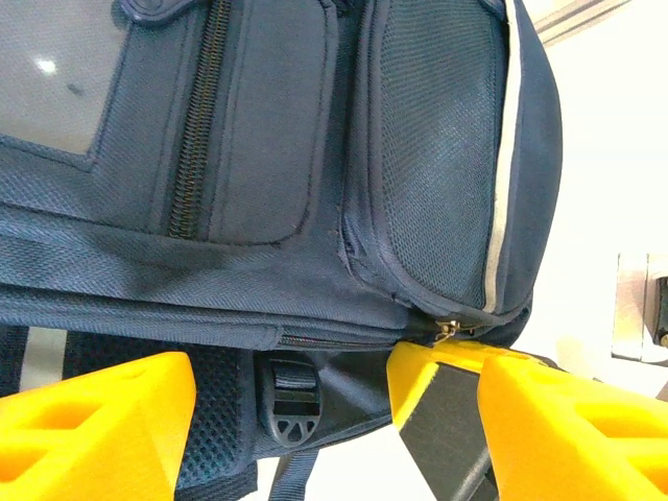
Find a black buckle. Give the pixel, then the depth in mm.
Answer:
[291, 410], 171 mm

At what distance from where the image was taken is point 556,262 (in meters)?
0.63

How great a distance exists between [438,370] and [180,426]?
10.6 centimetres

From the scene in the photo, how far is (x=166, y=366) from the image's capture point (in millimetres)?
82

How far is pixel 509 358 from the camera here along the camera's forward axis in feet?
0.28

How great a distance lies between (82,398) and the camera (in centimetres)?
7.1

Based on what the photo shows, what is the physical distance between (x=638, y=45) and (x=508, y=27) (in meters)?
0.51

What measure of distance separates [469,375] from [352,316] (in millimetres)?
49

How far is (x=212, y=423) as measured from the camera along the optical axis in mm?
145

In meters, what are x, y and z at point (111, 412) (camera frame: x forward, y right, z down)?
(0.065, -0.036, 0.027)

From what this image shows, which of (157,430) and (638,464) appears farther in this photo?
(157,430)

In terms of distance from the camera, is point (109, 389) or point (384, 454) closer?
point (109, 389)

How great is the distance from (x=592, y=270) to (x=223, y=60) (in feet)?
2.06

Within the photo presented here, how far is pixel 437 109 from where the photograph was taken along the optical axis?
0.589ft

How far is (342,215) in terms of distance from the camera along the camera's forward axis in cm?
15.5

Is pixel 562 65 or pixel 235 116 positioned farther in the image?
pixel 562 65

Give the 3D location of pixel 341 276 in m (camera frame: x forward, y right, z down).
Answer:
(0.155, 0.004, 0.010)

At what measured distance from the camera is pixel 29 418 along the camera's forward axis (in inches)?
2.57
